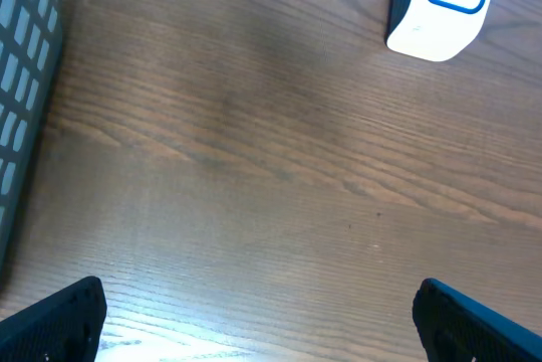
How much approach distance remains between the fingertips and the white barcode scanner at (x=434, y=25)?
about 0.326 m
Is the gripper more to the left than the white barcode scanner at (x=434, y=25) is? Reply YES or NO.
YES
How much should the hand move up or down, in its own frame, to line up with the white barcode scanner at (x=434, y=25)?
up by 0.070 m
